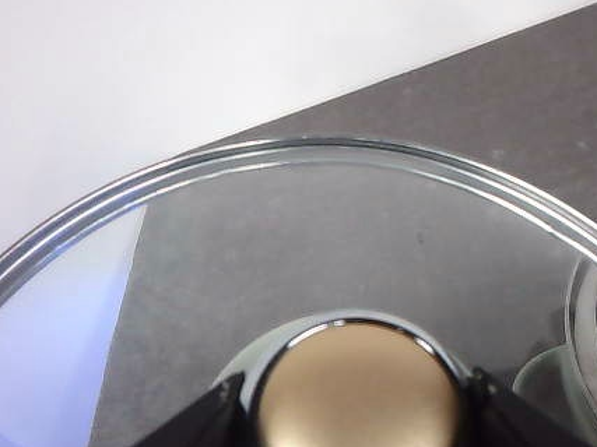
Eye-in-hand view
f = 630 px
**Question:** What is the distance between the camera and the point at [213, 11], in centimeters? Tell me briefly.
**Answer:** The camera is separated from the point at [213, 11] by 76.6cm.

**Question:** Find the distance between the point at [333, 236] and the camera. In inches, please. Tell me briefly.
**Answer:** The point at [333, 236] is at a depth of 26.5in.

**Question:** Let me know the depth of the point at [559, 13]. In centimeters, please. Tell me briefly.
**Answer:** In camera coordinates, the point at [559, 13] has a depth of 75.8cm.

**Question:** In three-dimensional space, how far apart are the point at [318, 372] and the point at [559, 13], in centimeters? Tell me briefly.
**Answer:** The distance from the point at [318, 372] to the point at [559, 13] is 76.9cm.

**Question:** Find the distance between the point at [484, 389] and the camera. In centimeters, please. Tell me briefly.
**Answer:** The point at [484, 389] is at a depth of 11.4cm.

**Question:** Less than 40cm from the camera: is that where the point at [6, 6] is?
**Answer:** nope

